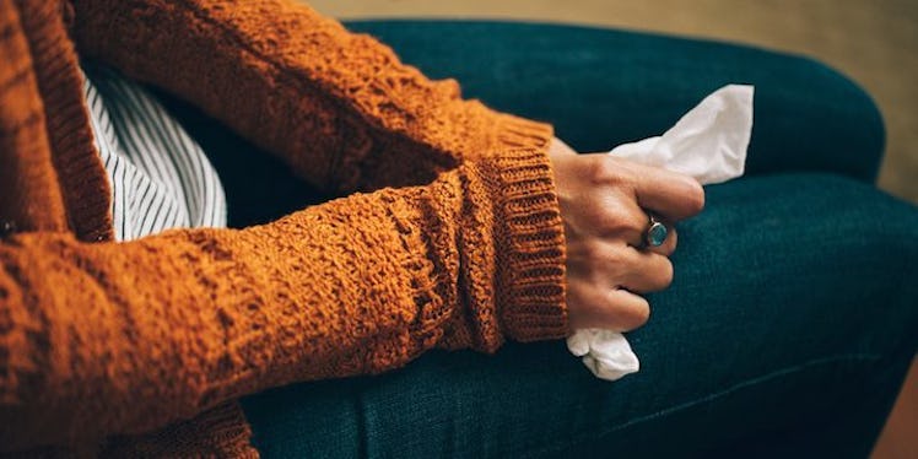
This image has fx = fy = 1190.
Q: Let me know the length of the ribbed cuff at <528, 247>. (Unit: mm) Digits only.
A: 93
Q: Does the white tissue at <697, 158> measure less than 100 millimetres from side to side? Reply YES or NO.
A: YES
